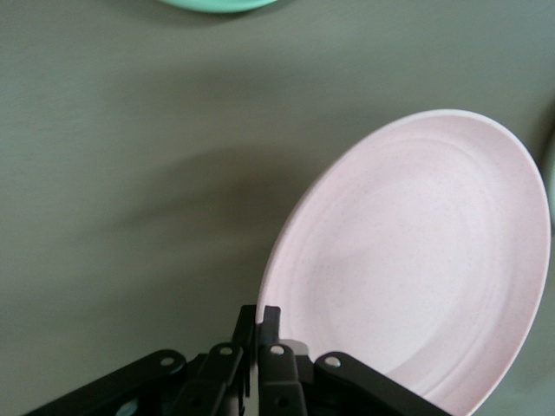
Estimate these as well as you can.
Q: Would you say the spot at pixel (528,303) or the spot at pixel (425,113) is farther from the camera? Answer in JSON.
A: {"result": "spot at pixel (528,303)"}
